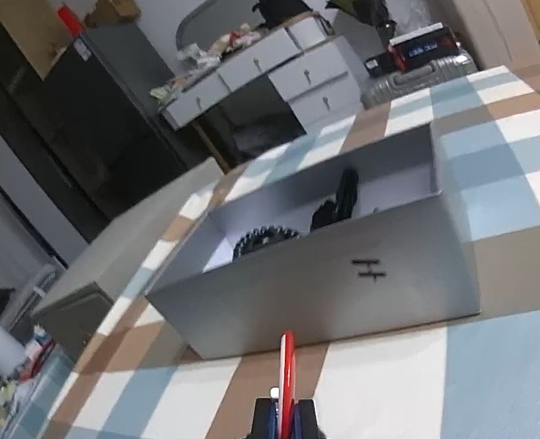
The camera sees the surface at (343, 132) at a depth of 54 cm.
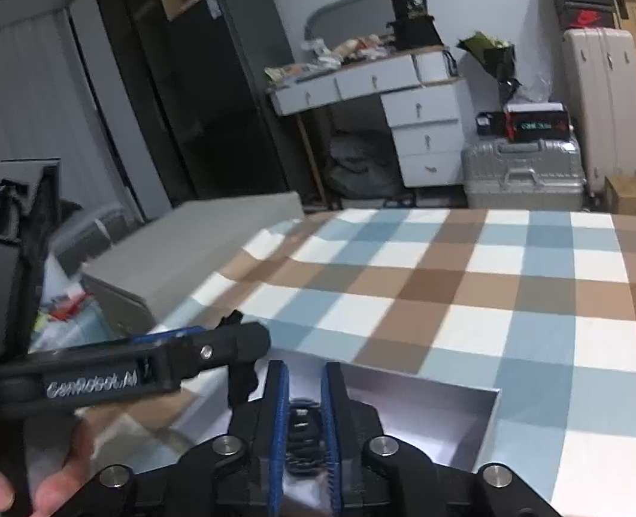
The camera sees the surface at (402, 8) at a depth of 132 cm.
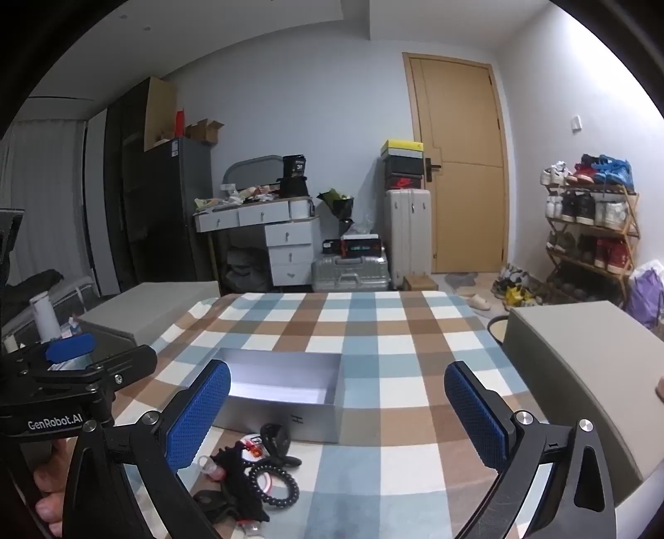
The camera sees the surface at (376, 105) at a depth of 177 cm.
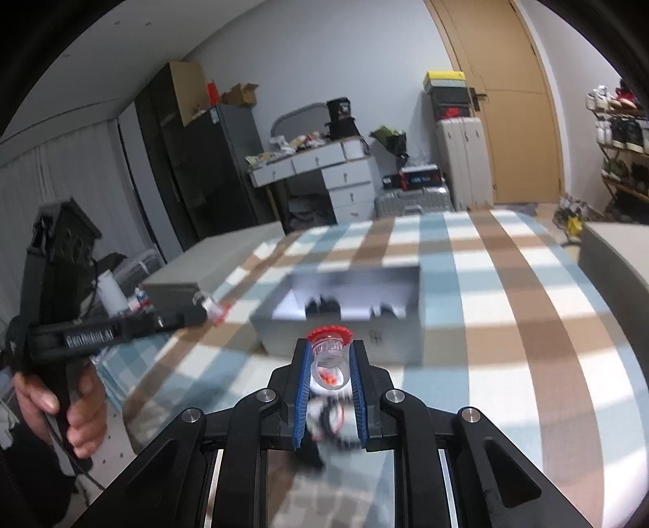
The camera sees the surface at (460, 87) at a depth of 110 cm.
